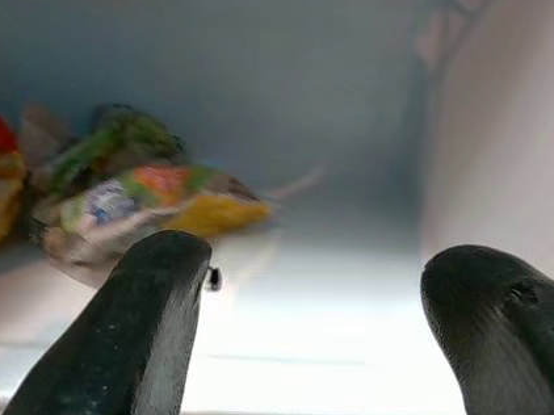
the surface at (9, 212) camera range (centimeters) ... 28.3
the surface at (176, 247) camera range (centimeters) ... 9.3
the surface at (99, 386) camera range (centimeters) ... 6.0
the surface at (553, 195) camera range (centimeters) ... 19.5
the surface at (106, 97) camera range (centimeters) ... 36.1
